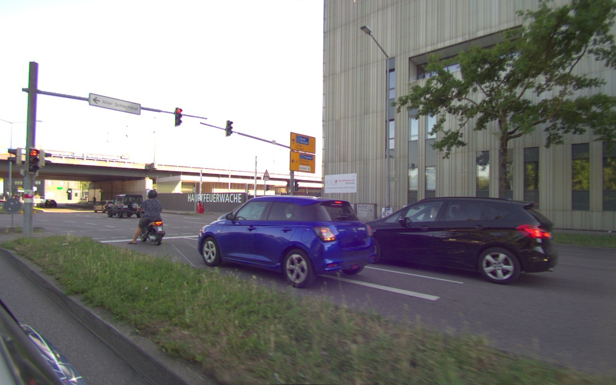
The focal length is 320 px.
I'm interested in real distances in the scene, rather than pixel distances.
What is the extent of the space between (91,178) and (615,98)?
220ft

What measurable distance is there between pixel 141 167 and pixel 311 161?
39.5m

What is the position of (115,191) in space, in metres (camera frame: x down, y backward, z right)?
(0.07, -61.16, -35.91)

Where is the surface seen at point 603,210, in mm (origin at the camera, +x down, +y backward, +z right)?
(1002, -17040, 16018)

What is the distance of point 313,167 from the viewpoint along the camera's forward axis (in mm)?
23113

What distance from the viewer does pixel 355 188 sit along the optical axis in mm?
27194

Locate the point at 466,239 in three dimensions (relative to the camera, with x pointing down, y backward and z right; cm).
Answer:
(88, -607, 308)

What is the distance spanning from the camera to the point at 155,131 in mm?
52954

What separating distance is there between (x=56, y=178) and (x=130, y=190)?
43.6ft

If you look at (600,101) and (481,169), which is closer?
(600,101)

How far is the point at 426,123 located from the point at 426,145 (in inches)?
64.6

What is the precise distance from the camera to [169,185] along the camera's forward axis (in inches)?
1923

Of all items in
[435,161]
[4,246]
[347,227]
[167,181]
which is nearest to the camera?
[347,227]

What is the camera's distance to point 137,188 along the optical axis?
181 feet

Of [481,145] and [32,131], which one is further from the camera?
[481,145]

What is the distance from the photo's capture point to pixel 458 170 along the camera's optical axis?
71.6 feet

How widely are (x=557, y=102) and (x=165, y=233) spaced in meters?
15.8

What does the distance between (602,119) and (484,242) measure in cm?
1331

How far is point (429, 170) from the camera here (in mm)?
23320

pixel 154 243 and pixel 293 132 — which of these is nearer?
pixel 154 243

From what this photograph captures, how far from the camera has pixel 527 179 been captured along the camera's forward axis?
766 inches

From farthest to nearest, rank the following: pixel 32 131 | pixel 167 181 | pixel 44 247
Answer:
pixel 167 181 > pixel 32 131 > pixel 44 247

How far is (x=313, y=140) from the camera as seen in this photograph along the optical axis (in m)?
23.2
